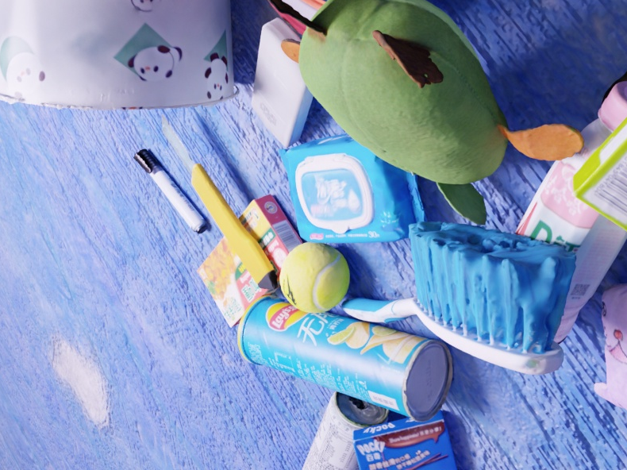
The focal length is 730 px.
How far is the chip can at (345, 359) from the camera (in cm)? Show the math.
Opposite edges: (243, 317), (449, 389)
Real size across the line of sight ≈ 20.3 cm
Size in pixels = √((449 − 243)² + (389 − 317)²) = 218 px
Depth = focal length × real size / size in pixels = 730 × 20.3 / 218 = 68.0 cm
